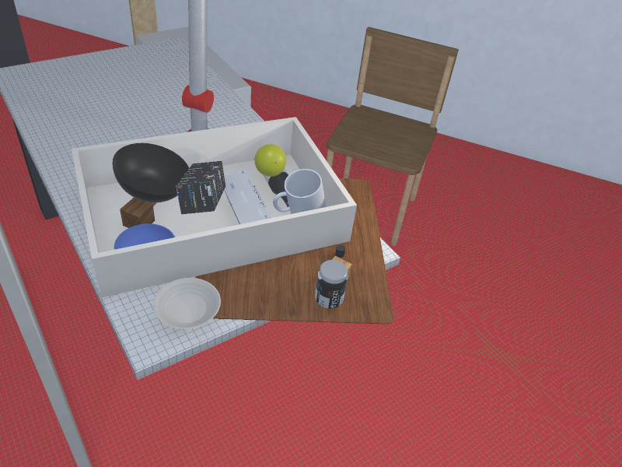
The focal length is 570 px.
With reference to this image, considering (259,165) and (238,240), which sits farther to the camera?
(259,165)

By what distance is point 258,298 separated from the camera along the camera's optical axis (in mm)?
1266

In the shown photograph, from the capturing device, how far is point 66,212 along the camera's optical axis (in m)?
1.416

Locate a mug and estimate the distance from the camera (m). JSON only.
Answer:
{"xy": [302, 187], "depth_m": 1.421}

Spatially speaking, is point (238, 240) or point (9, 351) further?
point (9, 351)

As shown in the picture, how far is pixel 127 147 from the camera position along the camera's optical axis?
4.596 ft

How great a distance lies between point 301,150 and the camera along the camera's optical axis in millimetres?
1583

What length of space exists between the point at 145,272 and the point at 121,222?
0.752 feet

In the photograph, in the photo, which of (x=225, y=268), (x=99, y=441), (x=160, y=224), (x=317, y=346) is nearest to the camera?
(x=225, y=268)

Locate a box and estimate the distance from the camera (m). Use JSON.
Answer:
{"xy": [200, 187], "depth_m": 1.223}

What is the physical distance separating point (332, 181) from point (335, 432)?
1.037 metres

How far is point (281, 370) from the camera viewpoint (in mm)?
2193

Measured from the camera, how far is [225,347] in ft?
7.376

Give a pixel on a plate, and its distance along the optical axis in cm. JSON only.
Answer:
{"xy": [186, 303], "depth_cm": 123.3}

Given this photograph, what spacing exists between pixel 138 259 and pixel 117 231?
21.7 cm

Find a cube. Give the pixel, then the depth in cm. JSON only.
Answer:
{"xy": [137, 213], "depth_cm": 134.7}

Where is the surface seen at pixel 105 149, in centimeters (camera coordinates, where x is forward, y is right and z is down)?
(142.8, -51.8, -21.3)

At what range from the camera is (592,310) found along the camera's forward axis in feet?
8.436

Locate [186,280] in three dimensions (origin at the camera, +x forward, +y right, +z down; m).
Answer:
(1.256, -0.277, 0.104)

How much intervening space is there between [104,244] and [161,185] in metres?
0.210

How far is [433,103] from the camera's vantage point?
2.656 m
